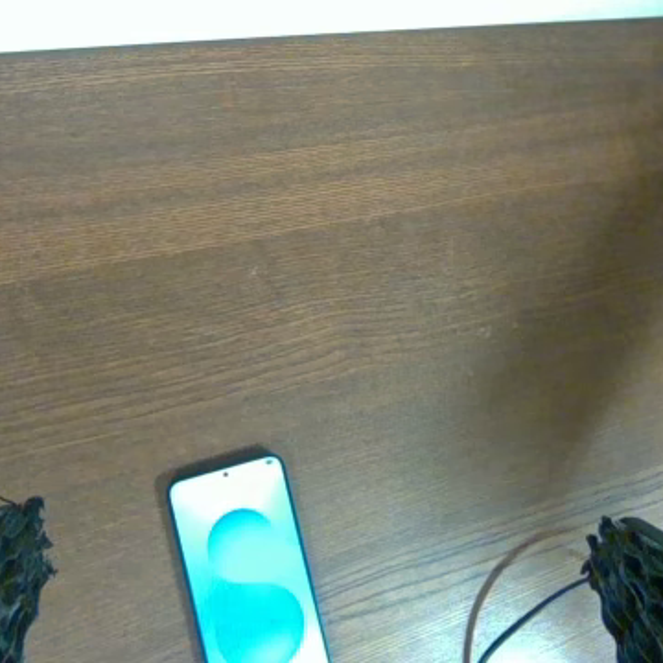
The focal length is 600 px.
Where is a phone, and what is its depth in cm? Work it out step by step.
Location: (242, 549)
Opposite edges: (188, 583), (305, 556)
Span in the image = √((305 − 188)² + (583 − 556)²) = 120 px
Real span ≈ 7.4 cm
Distance = focal length × real span ÷ span in the image = 600 × 7.4 ÷ 120 = 37.0 cm
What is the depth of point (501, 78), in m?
0.501
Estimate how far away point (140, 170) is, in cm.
39.8
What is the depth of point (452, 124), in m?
0.479
